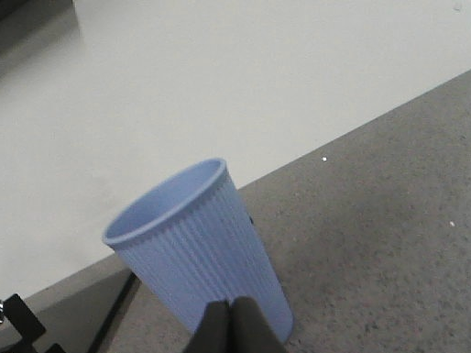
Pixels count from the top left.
Checking alignment with the light blue ribbed cup: does the arm go left or right?
left

What is the depth gap between the gripper fingertips and the light blue ribbed cup, along the approach direction only? No need to be exact.
11 centimeters

